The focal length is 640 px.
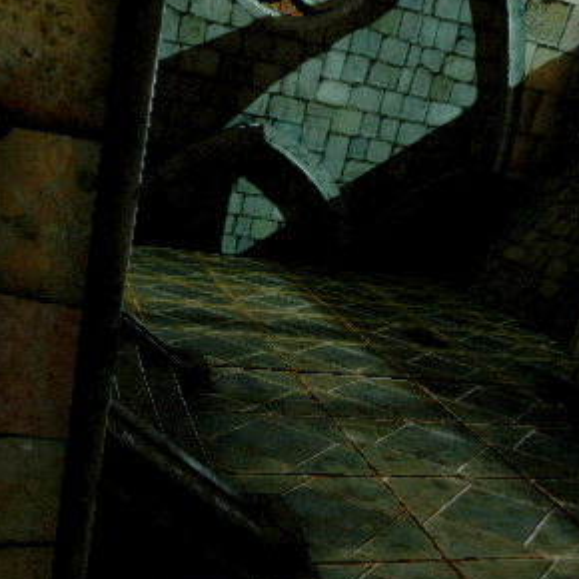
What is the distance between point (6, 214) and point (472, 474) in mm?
4664

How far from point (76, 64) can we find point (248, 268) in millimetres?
8819

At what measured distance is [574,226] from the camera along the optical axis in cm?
1114

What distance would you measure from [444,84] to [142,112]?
1076 cm

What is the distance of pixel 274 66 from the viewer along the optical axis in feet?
34.0

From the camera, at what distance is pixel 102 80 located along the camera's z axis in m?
1.57

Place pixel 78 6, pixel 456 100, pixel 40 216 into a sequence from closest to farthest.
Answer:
pixel 78 6, pixel 40 216, pixel 456 100

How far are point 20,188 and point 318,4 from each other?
981 centimetres

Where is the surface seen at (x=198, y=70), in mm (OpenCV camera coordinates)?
(-1430, -3268, 9955)

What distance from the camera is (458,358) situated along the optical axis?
27.1 ft

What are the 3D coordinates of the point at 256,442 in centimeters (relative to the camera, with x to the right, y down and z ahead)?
(-27, 122, 495)

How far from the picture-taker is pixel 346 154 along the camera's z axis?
11.3m

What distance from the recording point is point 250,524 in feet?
11.7

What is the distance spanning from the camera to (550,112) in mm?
12342

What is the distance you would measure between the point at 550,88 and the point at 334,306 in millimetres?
6065

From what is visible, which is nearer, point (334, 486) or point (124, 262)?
point (124, 262)

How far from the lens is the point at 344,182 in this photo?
1141 centimetres

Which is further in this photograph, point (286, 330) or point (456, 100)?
point (456, 100)

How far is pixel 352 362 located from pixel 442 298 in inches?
178

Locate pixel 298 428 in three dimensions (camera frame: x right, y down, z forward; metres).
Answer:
(0.06, 1.19, 5.36)

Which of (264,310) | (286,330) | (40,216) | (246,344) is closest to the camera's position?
(40,216)

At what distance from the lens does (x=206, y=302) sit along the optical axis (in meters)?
8.14

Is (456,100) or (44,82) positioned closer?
(44,82)
